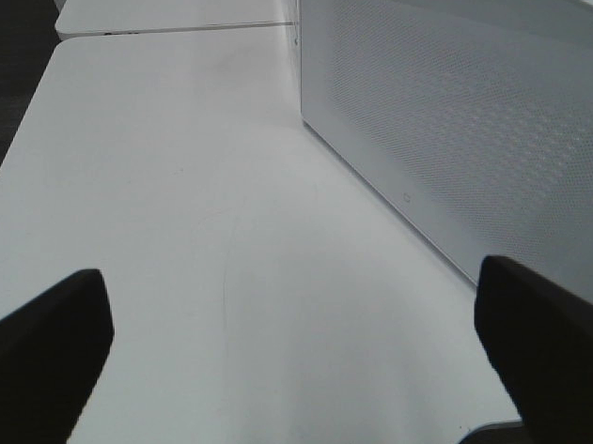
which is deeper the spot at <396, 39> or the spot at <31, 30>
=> The spot at <31, 30>
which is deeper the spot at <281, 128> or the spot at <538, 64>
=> The spot at <281, 128>
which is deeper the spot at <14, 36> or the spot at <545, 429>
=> The spot at <14, 36>
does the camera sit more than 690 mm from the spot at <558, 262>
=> No
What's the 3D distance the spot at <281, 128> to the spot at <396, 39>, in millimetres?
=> 212 mm
